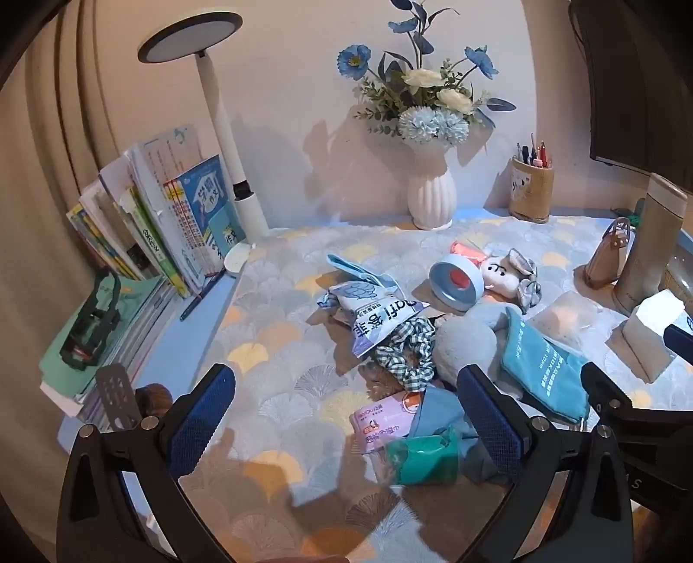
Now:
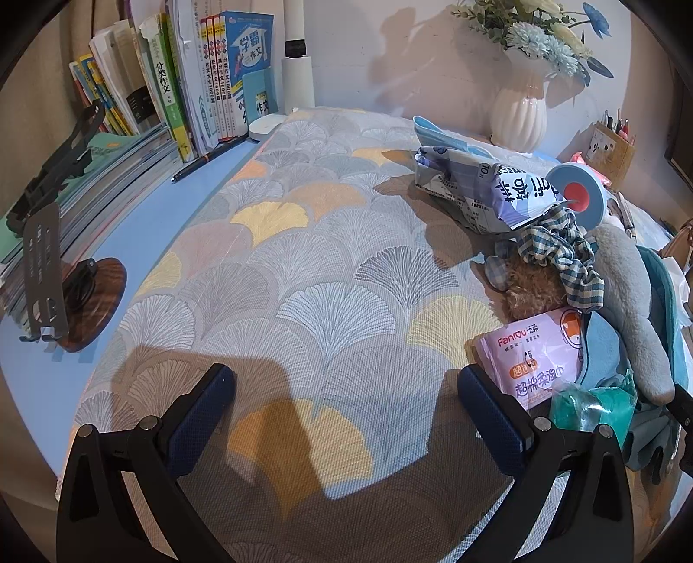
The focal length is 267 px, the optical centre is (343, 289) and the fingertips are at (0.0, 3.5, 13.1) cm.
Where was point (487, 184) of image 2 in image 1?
[353, 324]
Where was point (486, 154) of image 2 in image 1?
[365, 289]
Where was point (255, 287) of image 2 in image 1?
[247, 400]
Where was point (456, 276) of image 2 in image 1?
[347, 379]
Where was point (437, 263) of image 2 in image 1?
[337, 372]
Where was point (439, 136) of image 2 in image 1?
[346, 268]
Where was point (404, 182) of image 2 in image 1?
[327, 309]
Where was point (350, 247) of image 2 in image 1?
[291, 370]
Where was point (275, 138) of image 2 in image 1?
[243, 281]
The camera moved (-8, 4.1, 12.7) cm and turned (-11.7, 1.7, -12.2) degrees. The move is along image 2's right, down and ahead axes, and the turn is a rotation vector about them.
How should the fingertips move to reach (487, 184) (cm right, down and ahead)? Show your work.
Same point in image 1: (353, 324)
Lens distortion: too large to triangulate
Estimated depth ≈ 12.5 cm
Right of the camera ≈ 8.0 cm
Down from the camera ≈ -5.9 cm
From the fingertips = (right, down, depth) - fingertips = (8.0, -5.9, 12.5) - (0.0, 3.5, 13.1) = (8.0, -9.4, -0.6) cm
If I closed now, would that point be between the fingertips? no
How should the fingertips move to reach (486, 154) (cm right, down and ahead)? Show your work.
Same point in image 1: (365, 289)
Lens distortion: too large to triangulate
Estimated depth ≈ 17.0 cm
Right of the camera ≈ 11.3 cm
Down from the camera ≈ -10.7 cm
From the fingertips = (right, down, depth) - fingertips = (11.3, -10.7, 17.0) - (0.0, 3.5, 13.1) = (11.3, -14.2, 3.9) cm
If I closed now, would that point be between the fingertips? no
